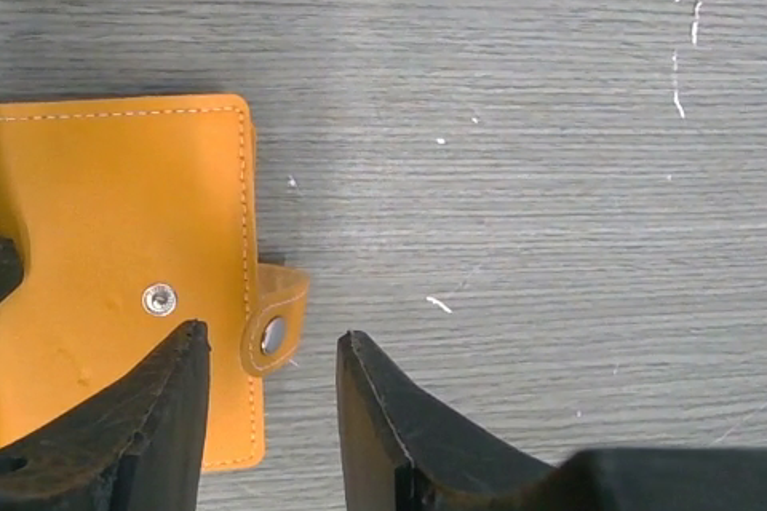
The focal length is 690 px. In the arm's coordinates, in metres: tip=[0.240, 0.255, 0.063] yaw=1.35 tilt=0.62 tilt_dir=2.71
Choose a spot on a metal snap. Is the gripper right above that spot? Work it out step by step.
Metal snap: pixel (160, 299)
Spot straight below the gripper: (253, 291)
Offset right in the picture ≈ -0.025 m
Offset up in the picture ≈ 0.000 m
Picture right, in the arm's axes = (cos(yaw), sin(yaw)) = (cos(1.35), sin(1.35)) = (0.219, 0.976)
Picture up, in the arm's axes = (-sin(yaw), cos(yaw)) = (-0.976, 0.219)
Move = offset right × picture right + offset up × picture up = -0.025 × (0.219, 0.976) + 0.000 × (-0.976, 0.219) = (-0.005, -0.024) m
New position = tip + move = (0.240, 0.255) + (-0.005, -0.024) = (0.235, 0.231) m
Distance to move = √((-0.005)² + (-0.024)²) = 0.025 m
Lined up (within 0.02 m)? 0.025 ≥ 0.02, so no
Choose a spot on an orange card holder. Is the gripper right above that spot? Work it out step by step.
Orange card holder: pixel (109, 182)
Spot straight below the gripper: (253, 291)
Offset right in the picture ≈ -0.035 m
Offset up in the picture ≈ 0.030 m
Picture right, in the arm's axes = (cos(yaw), sin(yaw)) = (cos(1.35), sin(1.35)) = (0.219, 0.976)
Picture up, in the arm's axes = (-sin(yaw), cos(yaw)) = (-0.976, 0.219)
Move = offset right × picture right + offset up × picture up = -0.035 × (0.219, 0.976) + 0.030 × (-0.976, 0.219) = (-0.037, -0.028) m
New position = tip + move = (0.240, 0.255) + (-0.037, -0.028) = (0.203, 0.227) m
Distance to move = √((-0.037)² + (-0.028)²) = 0.046 m
Lined up (within 0.02 m)? 0.046 ≥ 0.02, so no
